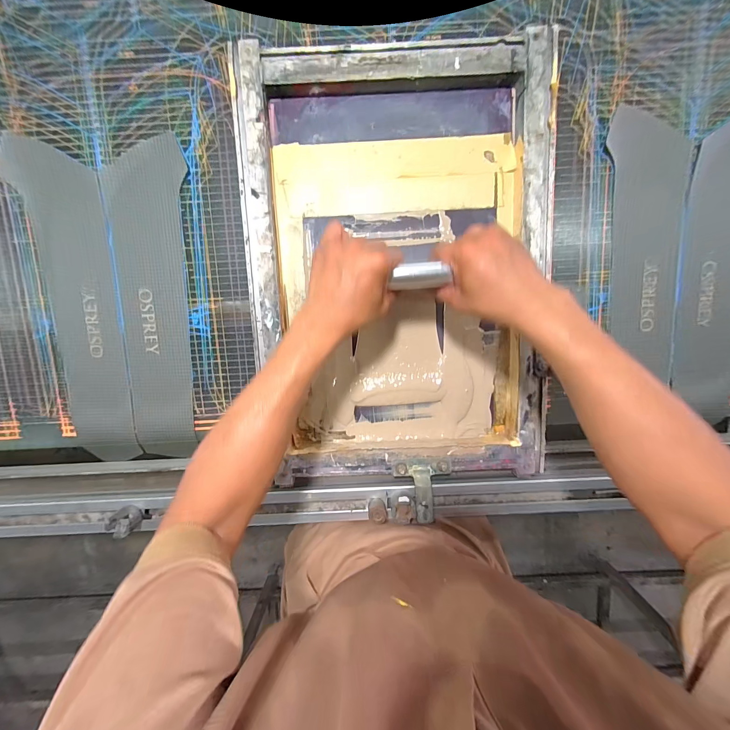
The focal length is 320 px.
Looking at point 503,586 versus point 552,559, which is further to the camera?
point 552,559

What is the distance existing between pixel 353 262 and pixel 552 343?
193 millimetres

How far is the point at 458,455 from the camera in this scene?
0.453 m

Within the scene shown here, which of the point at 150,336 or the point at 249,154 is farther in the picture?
the point at 150,336

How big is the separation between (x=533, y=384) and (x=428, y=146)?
352 mm

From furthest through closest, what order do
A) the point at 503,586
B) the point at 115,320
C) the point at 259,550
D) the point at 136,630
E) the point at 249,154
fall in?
the point at 259,550 → the point at 115,320 → the point at 249,154 → the point at 503,586 → the point at 136,630

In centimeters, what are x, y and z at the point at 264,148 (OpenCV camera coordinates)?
(-12.7, -27.5, 40.2)

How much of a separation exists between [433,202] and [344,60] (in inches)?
7.69

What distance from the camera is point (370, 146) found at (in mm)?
422

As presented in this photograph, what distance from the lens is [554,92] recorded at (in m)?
0.387

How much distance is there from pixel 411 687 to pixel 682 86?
71.4cm

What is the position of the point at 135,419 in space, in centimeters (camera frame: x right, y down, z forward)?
(-34.3, 8.2, 47.3)

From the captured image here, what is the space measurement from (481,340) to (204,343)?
0.400m

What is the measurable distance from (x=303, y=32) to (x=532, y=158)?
33.2 centimetres

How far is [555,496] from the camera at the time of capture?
490 mm

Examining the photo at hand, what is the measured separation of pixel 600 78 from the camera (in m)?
0.411

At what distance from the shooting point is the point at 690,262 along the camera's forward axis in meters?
0.444

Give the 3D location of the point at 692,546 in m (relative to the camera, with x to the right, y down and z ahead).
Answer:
(0.239, 0.132, 0.231)

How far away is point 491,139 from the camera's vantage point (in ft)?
1.374

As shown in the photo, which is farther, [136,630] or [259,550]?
[259,550]

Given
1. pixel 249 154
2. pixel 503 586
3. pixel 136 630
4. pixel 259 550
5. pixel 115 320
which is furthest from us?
pixel 259 550

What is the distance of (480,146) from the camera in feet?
1.380

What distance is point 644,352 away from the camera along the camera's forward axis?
1.522ft
